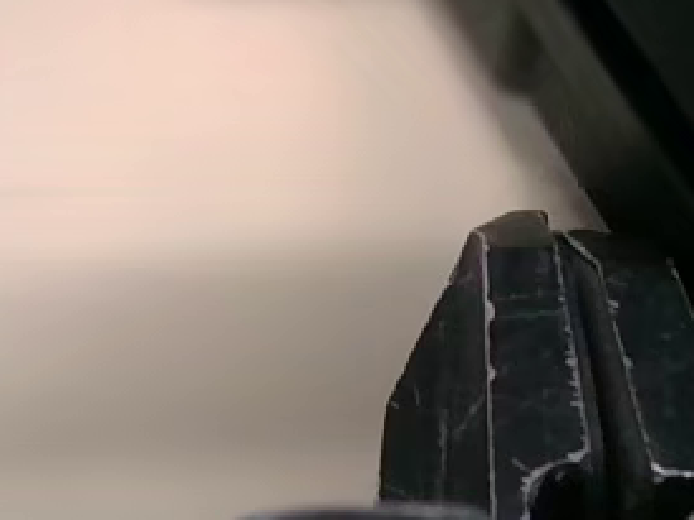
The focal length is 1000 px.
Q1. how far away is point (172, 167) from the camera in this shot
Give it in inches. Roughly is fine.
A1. 4 inches

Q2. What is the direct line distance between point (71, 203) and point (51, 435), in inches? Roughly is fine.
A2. 1 inch

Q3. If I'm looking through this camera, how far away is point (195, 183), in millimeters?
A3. 103 millimeters

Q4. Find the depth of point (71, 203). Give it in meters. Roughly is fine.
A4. 0.10 meters

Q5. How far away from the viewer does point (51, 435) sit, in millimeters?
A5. 93 millimeters

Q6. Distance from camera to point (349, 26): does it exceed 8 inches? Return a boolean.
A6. false

